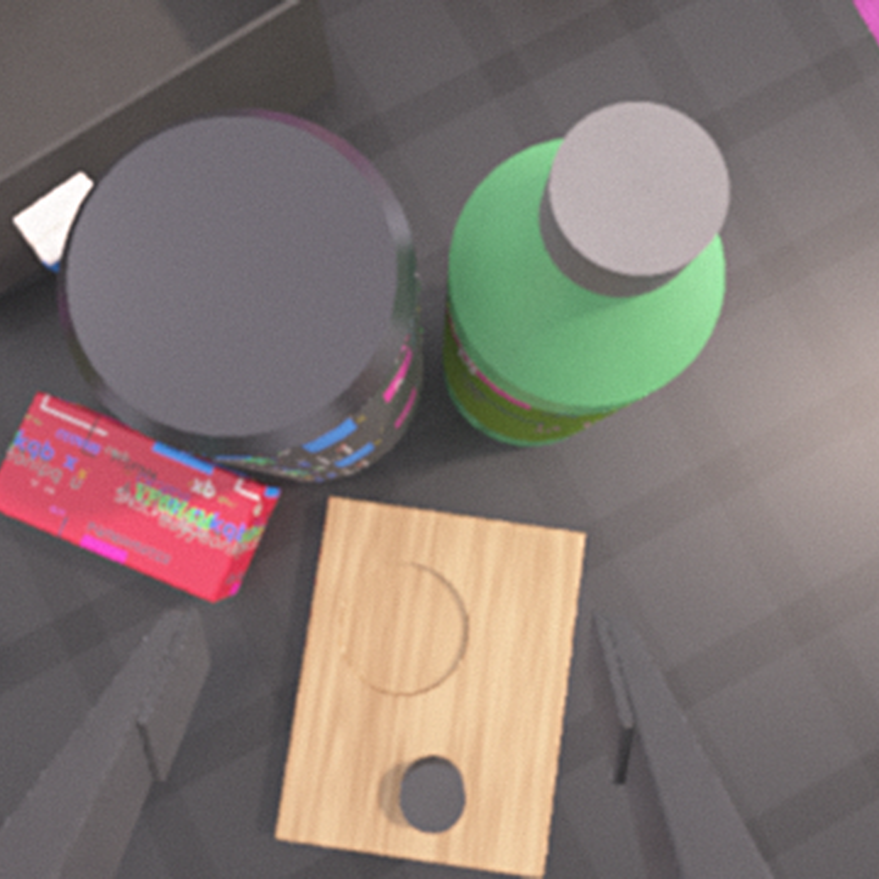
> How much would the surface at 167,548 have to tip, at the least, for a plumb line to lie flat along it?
90 deg
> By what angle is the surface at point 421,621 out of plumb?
90 deg
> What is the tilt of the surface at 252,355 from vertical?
90 deg
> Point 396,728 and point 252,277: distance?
6.1 inches
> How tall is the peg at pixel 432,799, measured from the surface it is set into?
0.4 inches
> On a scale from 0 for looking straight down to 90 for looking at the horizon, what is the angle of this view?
6 deg
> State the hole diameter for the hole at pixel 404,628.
1.7 inches
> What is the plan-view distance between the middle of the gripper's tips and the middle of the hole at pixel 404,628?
0.5 inches
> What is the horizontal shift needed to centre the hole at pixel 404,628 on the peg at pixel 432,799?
2.0 inches
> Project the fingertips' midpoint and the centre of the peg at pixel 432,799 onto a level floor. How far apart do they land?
2.5 inches
